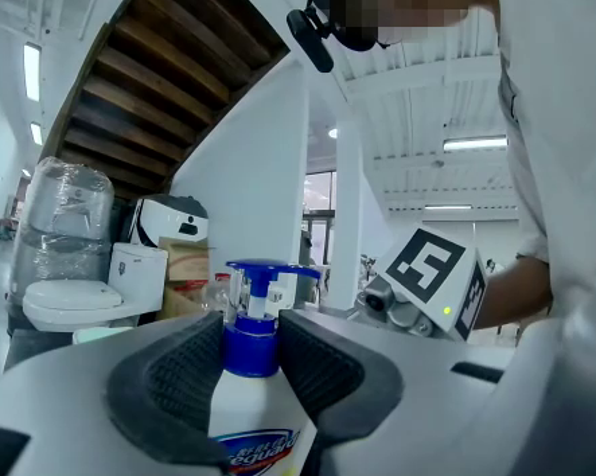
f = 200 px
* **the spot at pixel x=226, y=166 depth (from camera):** 1.64 metres
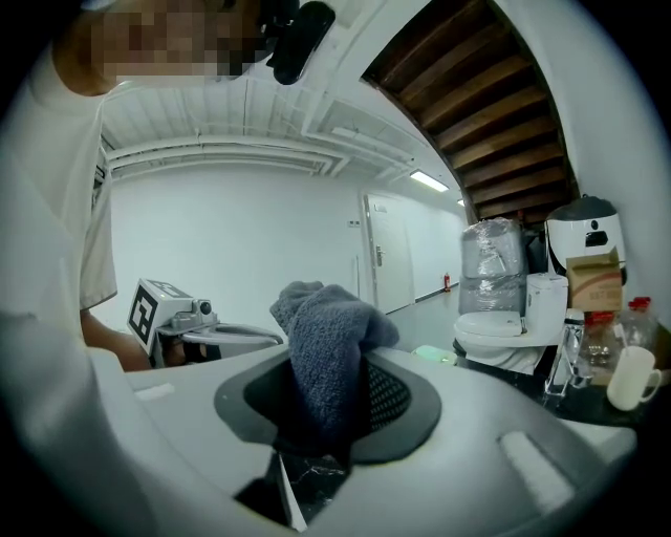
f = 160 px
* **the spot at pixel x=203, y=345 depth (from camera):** 0.12 metres
